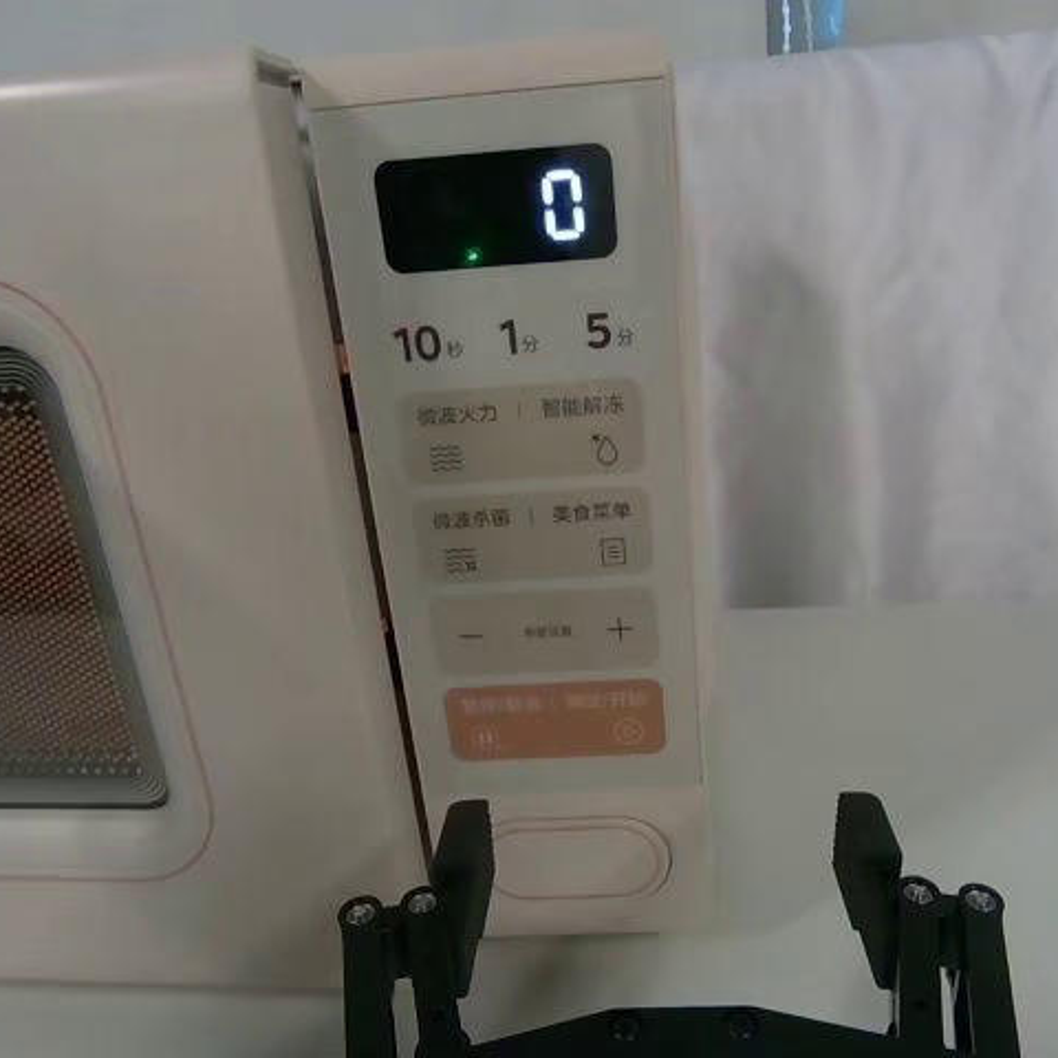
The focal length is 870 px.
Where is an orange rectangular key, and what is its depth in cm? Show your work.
Location: (554, 721)
Opposite edges: (448, 724), (664, 714)
Size in pixels = √((664 - 448)² + (724 - 714)²) = 216 px
True size ≈ 5.9 cm
Distance from the camera = focal length × true size / size in pixels = 870 × 5.9 / 216 = 23.8 cm
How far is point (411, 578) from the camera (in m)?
0.22
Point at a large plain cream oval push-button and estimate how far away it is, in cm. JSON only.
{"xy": [576, 858], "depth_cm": 25.0}
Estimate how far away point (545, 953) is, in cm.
27.2
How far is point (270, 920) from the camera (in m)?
0.25
